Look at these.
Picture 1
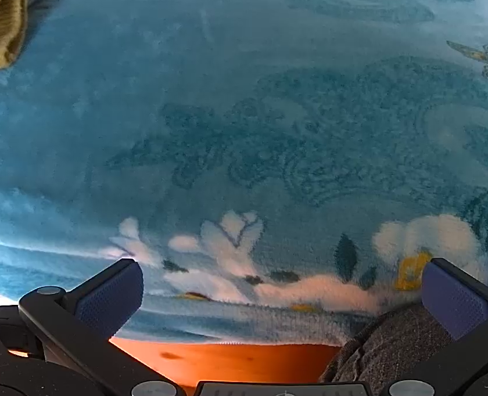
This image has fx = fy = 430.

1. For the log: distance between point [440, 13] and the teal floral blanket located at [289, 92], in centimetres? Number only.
22
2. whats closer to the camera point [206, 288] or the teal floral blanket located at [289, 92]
point [206, 288]
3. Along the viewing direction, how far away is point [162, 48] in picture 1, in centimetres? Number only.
32
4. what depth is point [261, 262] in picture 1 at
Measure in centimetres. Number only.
21
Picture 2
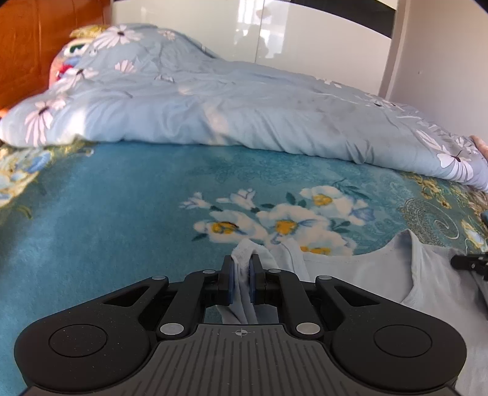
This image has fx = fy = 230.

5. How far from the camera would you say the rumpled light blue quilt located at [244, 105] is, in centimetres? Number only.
37
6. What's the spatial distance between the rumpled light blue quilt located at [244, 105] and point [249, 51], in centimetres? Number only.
131
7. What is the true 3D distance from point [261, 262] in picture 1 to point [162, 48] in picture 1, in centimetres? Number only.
20
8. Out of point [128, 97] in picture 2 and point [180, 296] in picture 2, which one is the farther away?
point [128, 97] in picture 2
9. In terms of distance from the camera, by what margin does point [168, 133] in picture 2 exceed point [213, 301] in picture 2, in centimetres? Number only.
25
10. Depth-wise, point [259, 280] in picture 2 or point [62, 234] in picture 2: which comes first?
point [259, 280] in picture 2
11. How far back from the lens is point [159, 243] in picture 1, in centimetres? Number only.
22
